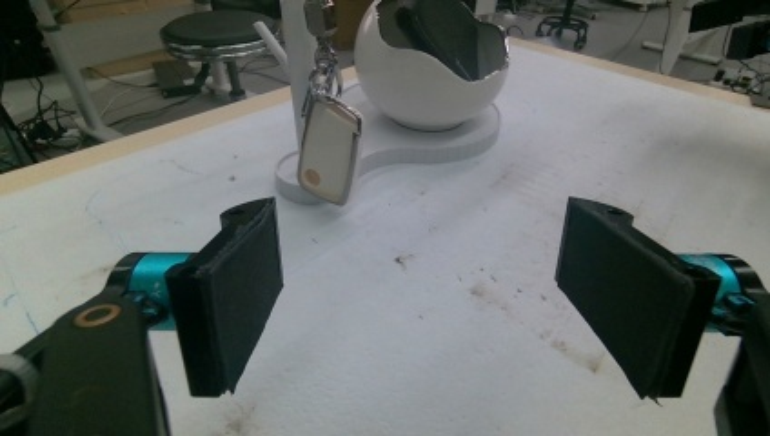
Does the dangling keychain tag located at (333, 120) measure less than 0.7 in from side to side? nope
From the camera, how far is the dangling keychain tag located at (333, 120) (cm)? 24.7 cm
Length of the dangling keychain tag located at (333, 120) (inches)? 2.6 in
